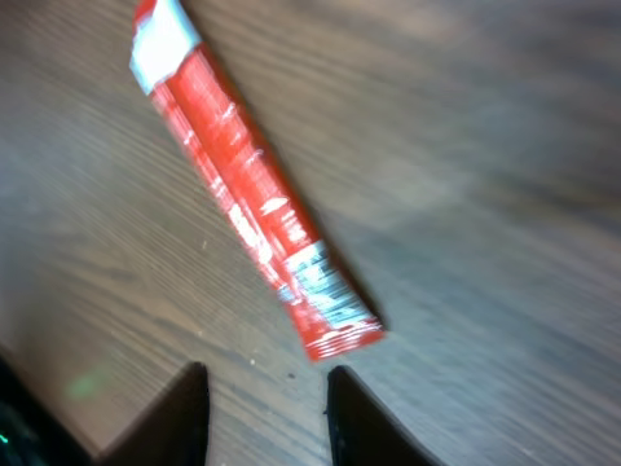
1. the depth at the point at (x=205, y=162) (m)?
0.163 meters
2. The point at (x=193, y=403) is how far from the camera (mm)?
73 millimeters
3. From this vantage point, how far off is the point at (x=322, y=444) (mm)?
188 millimeters
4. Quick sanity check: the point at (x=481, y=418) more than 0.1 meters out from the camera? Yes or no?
yes
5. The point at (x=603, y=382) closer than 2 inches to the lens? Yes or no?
no
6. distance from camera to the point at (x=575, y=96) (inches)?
4.3 inches
